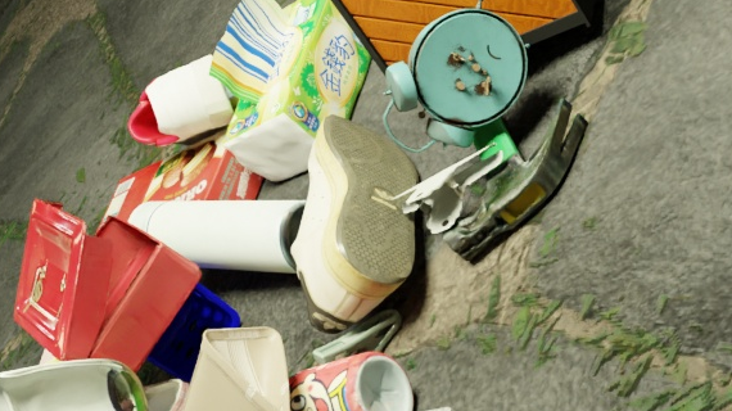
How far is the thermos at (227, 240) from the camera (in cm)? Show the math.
Edge pixels: (129, 222), (299, 222)
Physical size across the view ≈ 16.1 cm
Apparent size = 299 − 129 = 170 px
Focal length ≈ 1180 px
Depth = focal length × physical size ÷ apparent size = 1180 × 16.1 ÷ 170 = 111.8 cm
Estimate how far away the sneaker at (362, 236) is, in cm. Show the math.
Edge pixels: (375, 131), (334, 332)
Physical size across the view ≈ 17.1 cm
Apparent size = √((375 − 334)² + (332 − 131)²) = 205 px
Depth = focal length × physical size ÷ apparent size = 1180 × 17.1 ÷ 205 = 98.4 cm
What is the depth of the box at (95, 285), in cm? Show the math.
Edge pixels: (24, 240), (197, 284)
Physical size across the view ≈ 16.1 cm
Apparent size = √((197 − 24)² + (284 − 240)²) = 179 px
Depth = focal length × physical size ÷ apparent size = 1180 × 16.1 ÷ 179 = 106.1 cm
